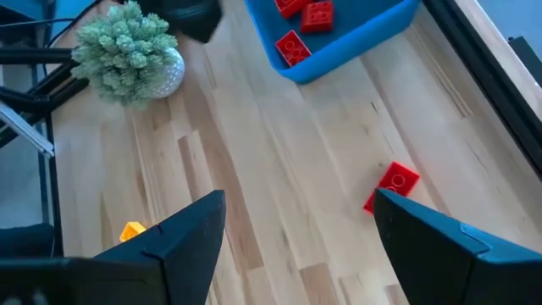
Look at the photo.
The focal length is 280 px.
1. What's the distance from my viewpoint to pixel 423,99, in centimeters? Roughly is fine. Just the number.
32
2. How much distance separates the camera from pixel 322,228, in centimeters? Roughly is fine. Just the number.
34
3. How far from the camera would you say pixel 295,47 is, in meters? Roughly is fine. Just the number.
0.39
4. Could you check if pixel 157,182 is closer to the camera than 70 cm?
yes
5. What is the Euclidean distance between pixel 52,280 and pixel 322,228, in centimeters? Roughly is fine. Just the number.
33
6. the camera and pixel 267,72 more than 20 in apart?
no
